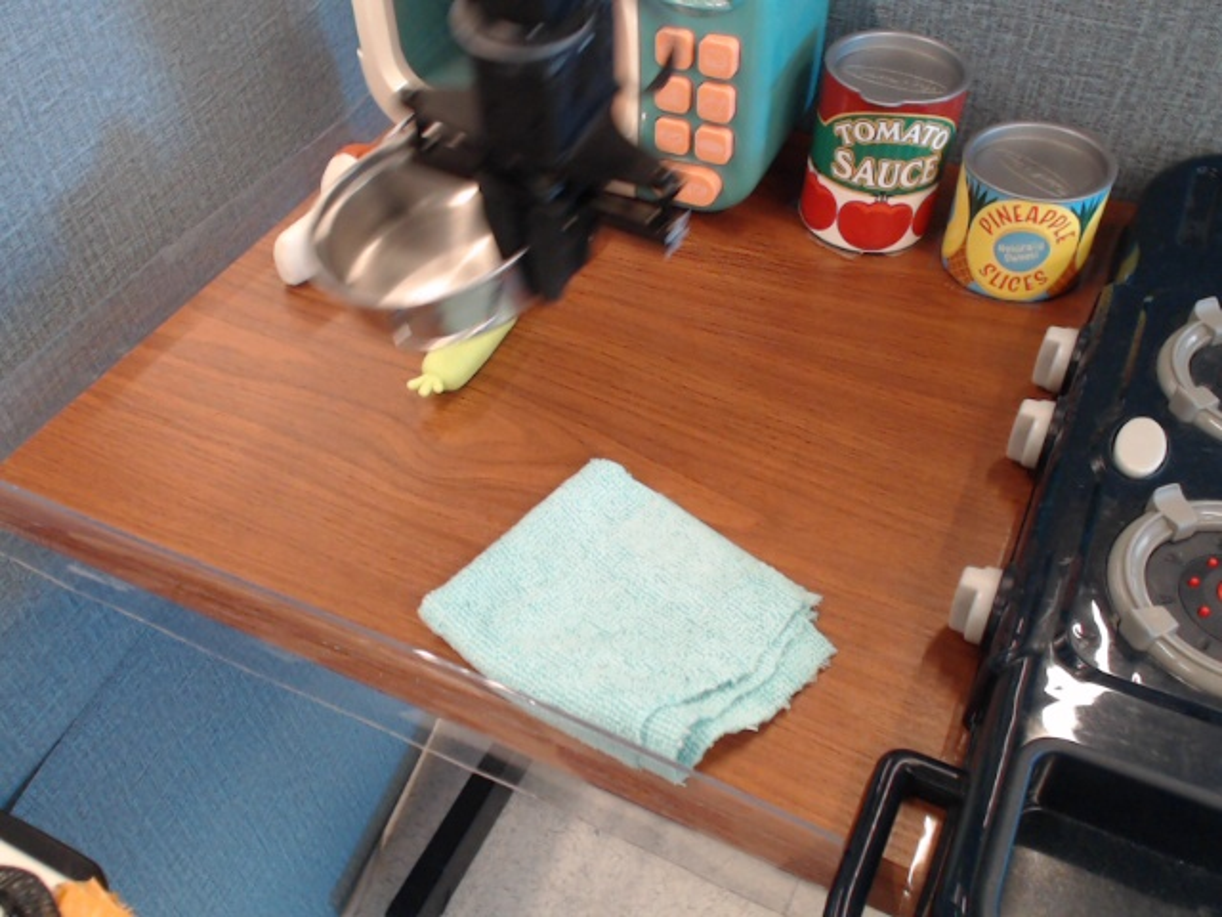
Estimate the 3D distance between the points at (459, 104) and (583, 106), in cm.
4.5
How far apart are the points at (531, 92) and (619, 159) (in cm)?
3.7
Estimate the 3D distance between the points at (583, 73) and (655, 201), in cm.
4.5
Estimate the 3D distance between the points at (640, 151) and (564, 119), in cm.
2.7
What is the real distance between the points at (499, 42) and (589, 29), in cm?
2.9
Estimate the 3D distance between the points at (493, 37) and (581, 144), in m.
0.052
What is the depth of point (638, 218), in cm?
38.0
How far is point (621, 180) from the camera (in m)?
0.364
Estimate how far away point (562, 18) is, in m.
0.335
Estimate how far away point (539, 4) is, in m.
0.322
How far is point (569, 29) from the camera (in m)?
0.335
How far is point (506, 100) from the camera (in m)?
0.355
